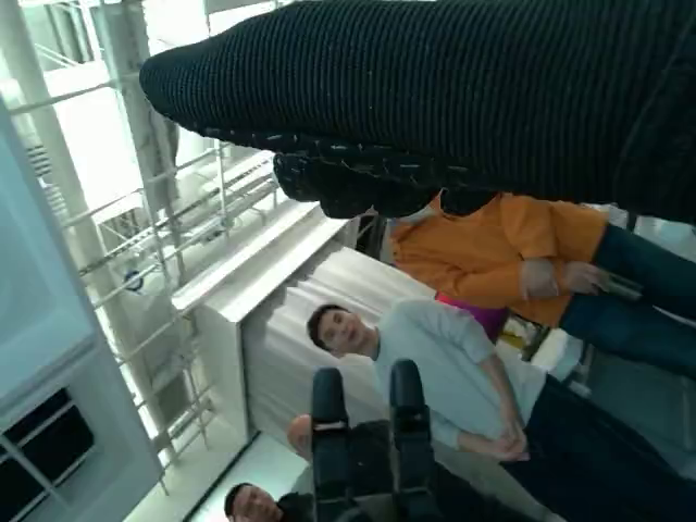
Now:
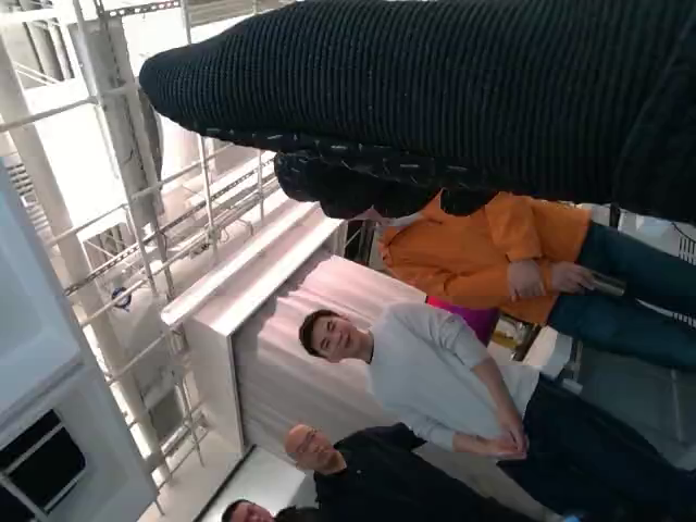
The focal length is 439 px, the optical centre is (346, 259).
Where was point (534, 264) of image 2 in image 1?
[548, 264]
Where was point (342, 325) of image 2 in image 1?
[348, 320]
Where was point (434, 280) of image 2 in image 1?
[444, 277]
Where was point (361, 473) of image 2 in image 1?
[362, 465]
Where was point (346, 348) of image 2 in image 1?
[351, 342]
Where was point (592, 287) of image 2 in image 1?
[607, 289]
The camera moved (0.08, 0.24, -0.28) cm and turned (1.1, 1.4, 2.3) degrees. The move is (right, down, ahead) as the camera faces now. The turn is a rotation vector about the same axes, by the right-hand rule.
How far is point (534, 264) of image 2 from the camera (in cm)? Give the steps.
In image 1: (548, 264)
Lens distortion: small
Corrected for the turn = (548, 264) rotated by (-1.1, -1.4, -2.3) degrees = (535, 265)
Disparity in x = 535 - 534 = 1 px, too small to triangulate
Depth ≈ 106.5 cm
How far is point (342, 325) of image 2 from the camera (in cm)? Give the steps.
In image 1: (348, 320)
Lens distortion: small
Corrected for the turn = (348, 320) rotated by (-1.1, -1.4, -2.3) degrees = (340, 329)
Disparity in y = 329 - 325 = 4 px, too small to triangulate
Depth ≈ 133.8 cm
